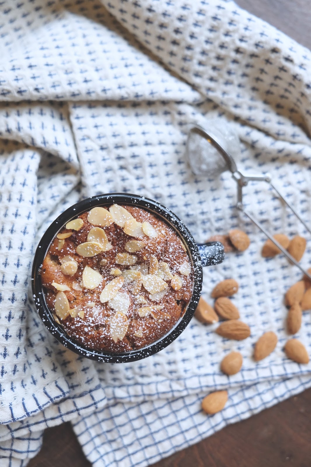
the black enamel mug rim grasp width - 93mm
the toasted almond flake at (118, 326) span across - 10mm
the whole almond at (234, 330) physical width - 13mm
